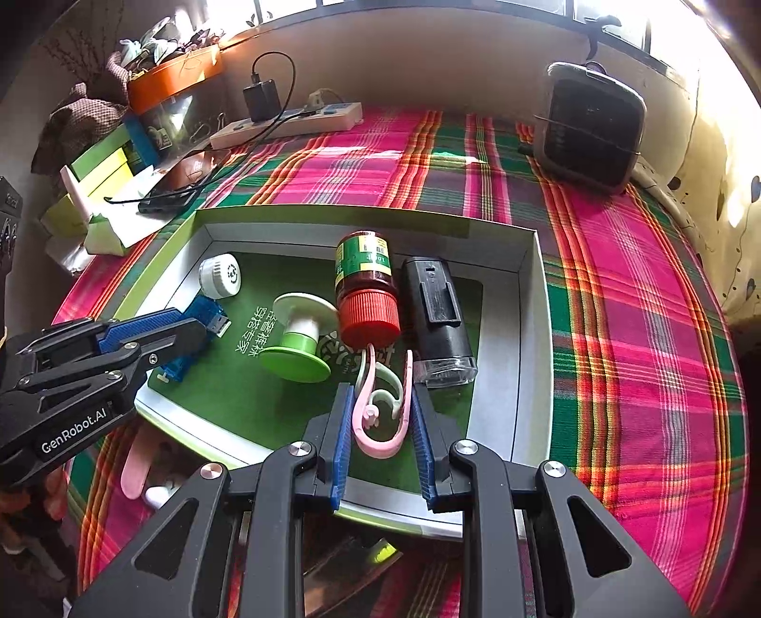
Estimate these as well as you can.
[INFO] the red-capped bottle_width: 0.03 meters
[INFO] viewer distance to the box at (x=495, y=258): 0.16 meters
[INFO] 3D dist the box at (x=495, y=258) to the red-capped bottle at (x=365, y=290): 0.08 meters
